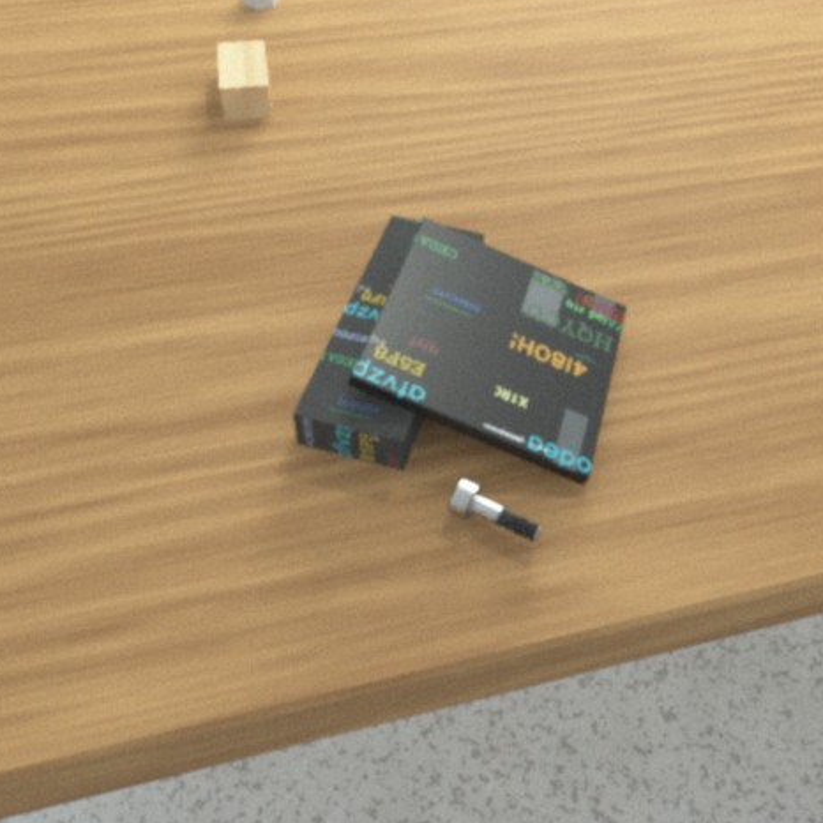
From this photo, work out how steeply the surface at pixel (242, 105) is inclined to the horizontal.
90 deg

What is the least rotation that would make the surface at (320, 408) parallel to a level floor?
0 deg

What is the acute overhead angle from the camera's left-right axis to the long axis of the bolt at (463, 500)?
30 deg

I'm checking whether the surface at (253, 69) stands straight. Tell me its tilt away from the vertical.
90 deg

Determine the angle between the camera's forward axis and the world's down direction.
39 deg

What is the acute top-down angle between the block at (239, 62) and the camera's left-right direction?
81 deg

